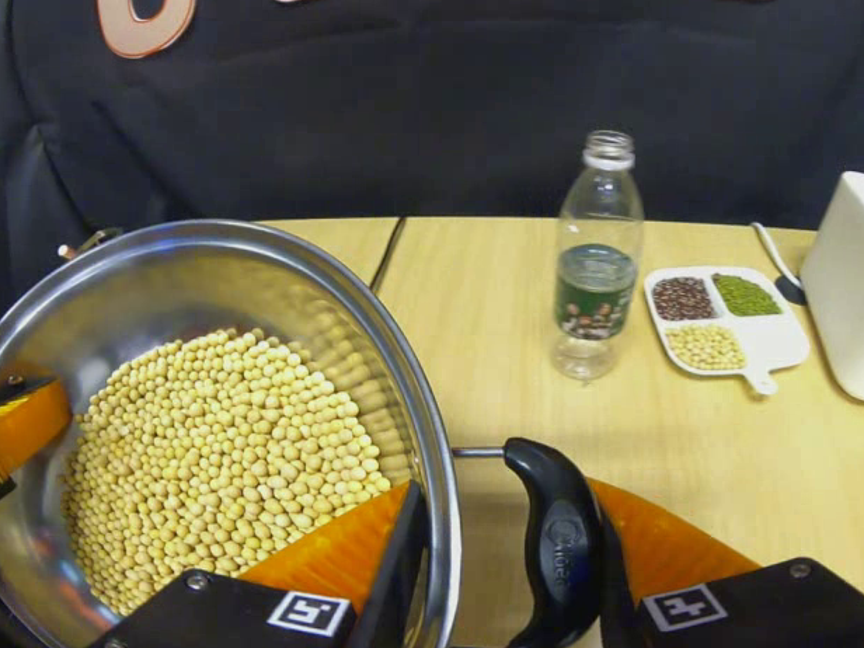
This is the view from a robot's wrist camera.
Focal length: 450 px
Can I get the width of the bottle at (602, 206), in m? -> 0.055 meters
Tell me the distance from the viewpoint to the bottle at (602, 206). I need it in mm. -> 263 millimeters
